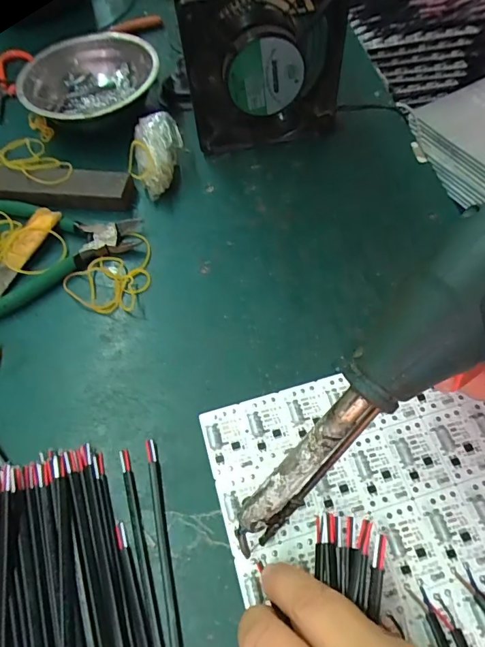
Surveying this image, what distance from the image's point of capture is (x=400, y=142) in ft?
1.22

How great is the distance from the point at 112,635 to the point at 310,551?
0.10 meters

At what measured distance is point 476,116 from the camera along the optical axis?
0.76 m

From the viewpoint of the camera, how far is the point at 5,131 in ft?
1.37

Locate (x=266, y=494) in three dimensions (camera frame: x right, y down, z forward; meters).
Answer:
(0.010, 0.076, 0.188)

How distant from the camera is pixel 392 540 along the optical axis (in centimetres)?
21.5

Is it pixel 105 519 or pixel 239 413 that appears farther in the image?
pixel 239 413

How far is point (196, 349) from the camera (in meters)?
0.28

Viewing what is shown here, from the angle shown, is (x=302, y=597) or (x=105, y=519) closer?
(x=302, y=597)

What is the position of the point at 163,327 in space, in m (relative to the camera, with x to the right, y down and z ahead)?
(-0.055, 0.003, 0.293)

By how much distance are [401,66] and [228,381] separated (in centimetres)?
76.3

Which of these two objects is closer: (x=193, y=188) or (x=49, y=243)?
(x=49, y=243)

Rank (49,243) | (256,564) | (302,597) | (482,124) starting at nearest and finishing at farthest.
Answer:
(302,597)
(256,564)
(49,243)
(482,124)

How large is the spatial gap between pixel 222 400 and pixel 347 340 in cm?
9.0

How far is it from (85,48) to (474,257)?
44.3cm

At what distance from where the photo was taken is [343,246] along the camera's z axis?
0.32m

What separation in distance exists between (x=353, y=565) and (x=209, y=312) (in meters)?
0.17

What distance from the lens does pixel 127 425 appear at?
0.841 ft

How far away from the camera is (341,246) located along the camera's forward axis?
319 millimetres

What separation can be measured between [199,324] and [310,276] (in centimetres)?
8.7

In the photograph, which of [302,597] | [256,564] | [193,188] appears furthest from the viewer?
[193,188]

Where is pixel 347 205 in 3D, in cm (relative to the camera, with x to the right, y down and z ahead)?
(8.5, -9.6, 34.5)

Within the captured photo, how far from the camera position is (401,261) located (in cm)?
30.5
